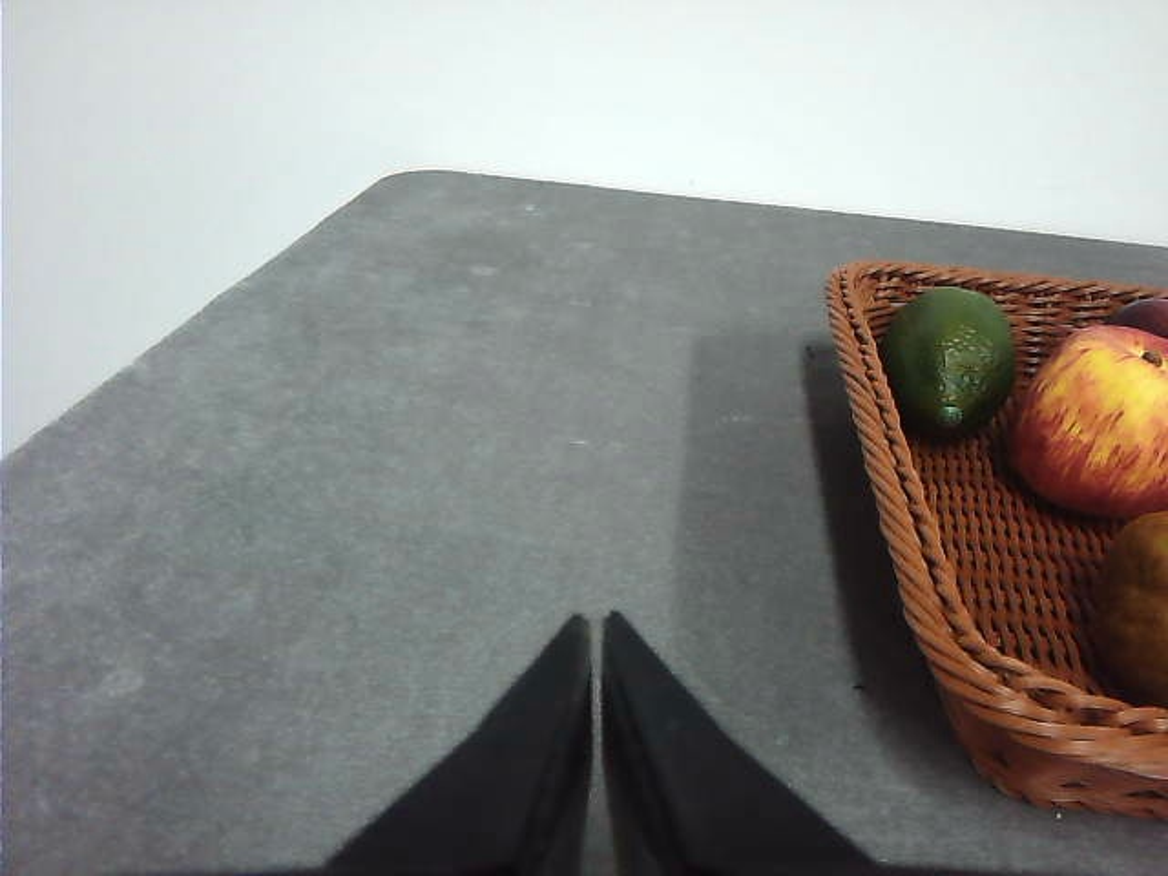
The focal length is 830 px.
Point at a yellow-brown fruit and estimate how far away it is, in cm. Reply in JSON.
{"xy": [1137, 606], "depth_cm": 24.8}
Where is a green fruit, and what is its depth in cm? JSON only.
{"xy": [949, 356], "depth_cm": 35.5}
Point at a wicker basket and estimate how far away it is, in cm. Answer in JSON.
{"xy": [922, 530], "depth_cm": 23.9}
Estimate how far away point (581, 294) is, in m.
0.514
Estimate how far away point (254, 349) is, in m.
0.425
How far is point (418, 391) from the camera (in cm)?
40.1
